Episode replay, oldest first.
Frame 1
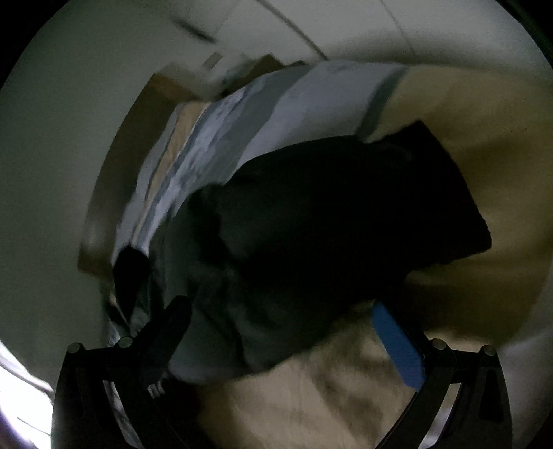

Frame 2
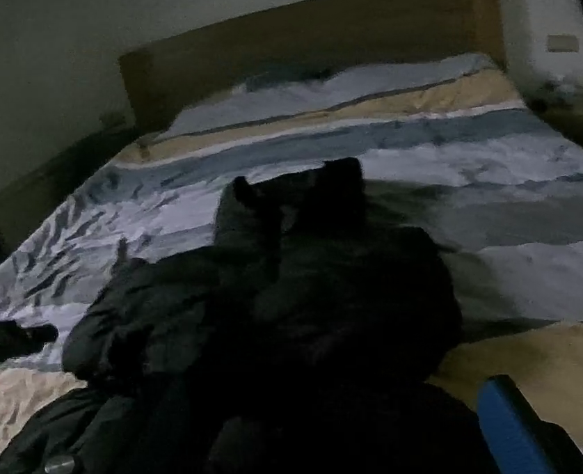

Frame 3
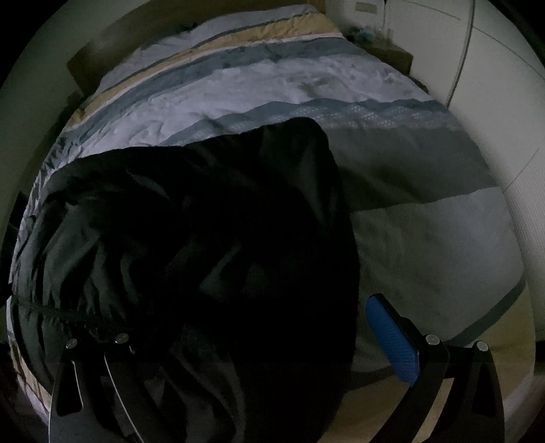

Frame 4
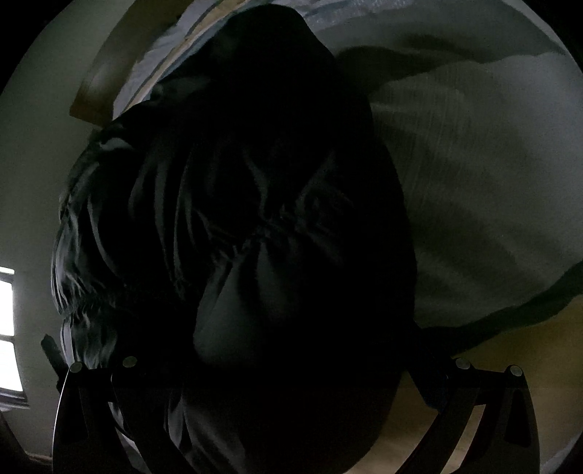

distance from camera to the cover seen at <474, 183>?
Approx. 88 millimeters
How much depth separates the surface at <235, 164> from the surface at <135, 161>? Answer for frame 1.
Approx. 1004 millimeters
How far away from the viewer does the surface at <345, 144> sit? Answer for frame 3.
Approx. 284 millimeters
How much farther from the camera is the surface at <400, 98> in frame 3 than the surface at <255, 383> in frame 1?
208 millimeters
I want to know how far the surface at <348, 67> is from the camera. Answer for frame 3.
Approx. 423 millimeters
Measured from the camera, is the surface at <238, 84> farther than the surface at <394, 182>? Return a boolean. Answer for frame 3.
True
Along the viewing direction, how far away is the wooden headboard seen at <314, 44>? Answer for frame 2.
Approx. 1809 millimeters
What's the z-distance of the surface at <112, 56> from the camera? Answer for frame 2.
Approx. 2003 millimeters
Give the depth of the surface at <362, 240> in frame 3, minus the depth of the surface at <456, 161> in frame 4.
127 millimeters
